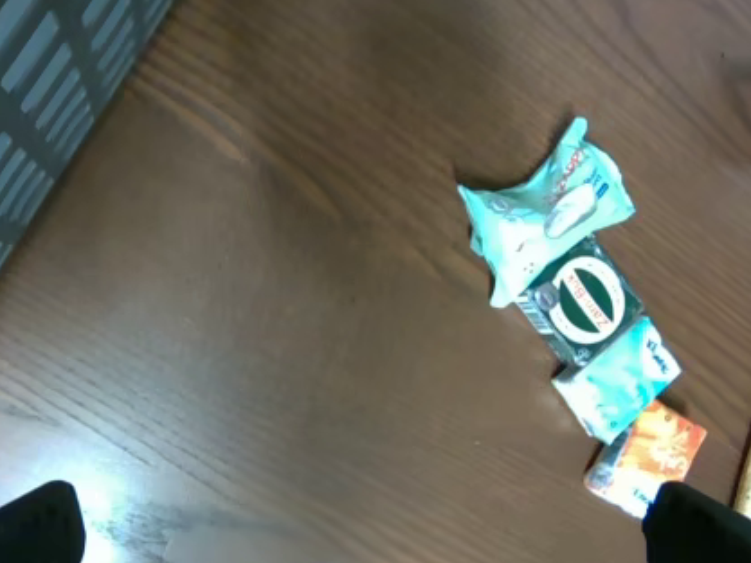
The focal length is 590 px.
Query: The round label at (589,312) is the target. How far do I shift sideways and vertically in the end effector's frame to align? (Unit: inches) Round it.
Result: right by 6 in, then down by 4 in
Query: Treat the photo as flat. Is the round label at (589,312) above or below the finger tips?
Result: above
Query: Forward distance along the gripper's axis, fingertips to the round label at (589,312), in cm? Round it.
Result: 27 cm
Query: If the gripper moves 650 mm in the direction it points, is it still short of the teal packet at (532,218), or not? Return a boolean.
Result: false
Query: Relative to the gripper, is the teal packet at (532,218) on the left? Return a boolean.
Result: false
